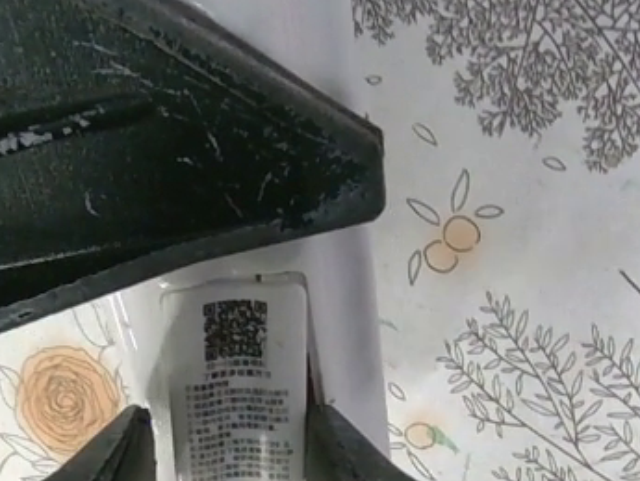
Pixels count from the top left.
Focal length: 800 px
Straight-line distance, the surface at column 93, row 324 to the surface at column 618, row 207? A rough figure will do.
15 centimeters.
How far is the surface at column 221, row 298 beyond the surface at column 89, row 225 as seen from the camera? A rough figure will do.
2 centimeters.
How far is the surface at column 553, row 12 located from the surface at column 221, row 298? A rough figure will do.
12 centimeters.
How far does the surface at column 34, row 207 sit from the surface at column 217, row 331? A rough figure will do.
4 centimeters.
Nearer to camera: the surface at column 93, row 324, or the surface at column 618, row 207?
The surface at column 618, row 207.
